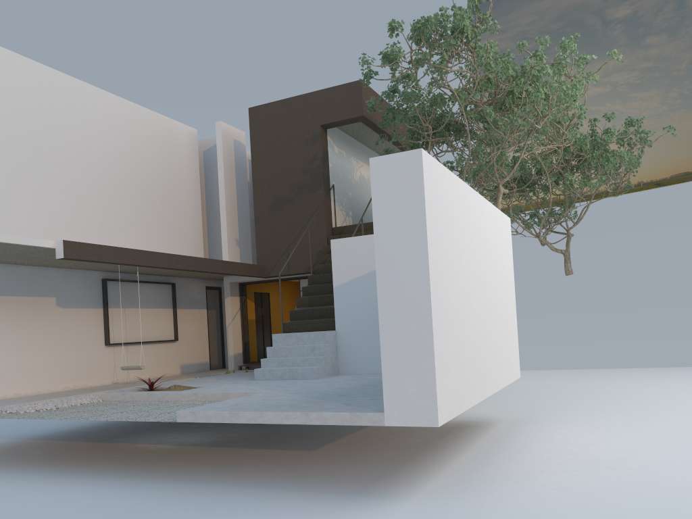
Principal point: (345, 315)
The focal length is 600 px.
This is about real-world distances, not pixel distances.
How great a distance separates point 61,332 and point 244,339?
4.43 m

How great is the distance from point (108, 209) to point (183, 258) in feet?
7.55

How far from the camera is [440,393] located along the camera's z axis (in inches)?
202

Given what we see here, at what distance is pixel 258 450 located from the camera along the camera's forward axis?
7.73 meters

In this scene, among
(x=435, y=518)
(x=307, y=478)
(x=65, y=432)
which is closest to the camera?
(x=435, y=518)

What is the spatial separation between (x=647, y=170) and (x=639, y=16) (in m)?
5.11

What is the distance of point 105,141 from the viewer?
38.6 feet

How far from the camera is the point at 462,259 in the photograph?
20.0ft

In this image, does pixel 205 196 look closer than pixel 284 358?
No

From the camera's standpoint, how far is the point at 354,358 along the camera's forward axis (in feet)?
32.0

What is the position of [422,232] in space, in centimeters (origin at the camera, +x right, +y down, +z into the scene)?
(65, -71, 506)

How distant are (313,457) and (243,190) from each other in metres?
9.04

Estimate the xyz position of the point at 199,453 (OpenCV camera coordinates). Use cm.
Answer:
(-191, 179, 773)

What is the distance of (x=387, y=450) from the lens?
23.8ft

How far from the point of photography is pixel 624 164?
46.7 feet

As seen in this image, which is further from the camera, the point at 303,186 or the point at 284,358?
the point at 303,186

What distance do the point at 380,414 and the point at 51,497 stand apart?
11.3 ft

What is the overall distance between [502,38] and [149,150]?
1585 centimetres

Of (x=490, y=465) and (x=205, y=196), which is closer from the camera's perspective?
(x=490, y=465)

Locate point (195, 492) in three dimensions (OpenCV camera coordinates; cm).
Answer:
(-147, 172, 582)

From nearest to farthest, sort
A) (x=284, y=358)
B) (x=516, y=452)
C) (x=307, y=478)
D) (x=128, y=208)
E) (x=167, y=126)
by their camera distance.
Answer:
(x=307, y=478) → (x=516, y=452) → (x=284, y=358) → (x=128, y=208) → (x=167, y=126)

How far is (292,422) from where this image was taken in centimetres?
561

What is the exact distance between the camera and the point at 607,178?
17.1 meters
